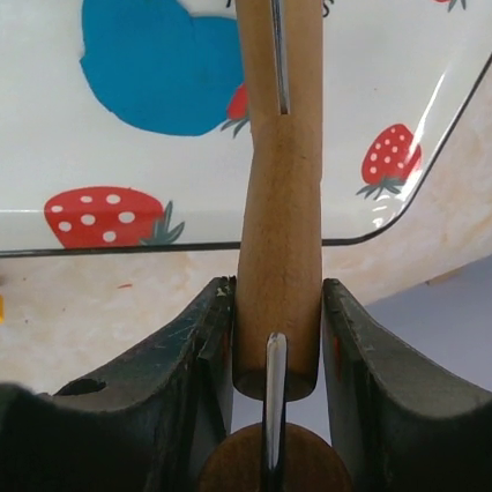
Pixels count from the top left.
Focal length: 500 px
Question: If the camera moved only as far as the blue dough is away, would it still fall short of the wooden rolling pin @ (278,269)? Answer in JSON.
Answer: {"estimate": "no"}

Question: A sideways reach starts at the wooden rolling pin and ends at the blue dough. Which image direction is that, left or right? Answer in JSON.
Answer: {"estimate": "left"}

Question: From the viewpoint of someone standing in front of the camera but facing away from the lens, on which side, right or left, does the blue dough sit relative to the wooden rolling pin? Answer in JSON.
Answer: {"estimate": "left"}

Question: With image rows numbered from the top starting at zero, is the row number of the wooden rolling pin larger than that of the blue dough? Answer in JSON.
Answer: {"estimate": "yes"}

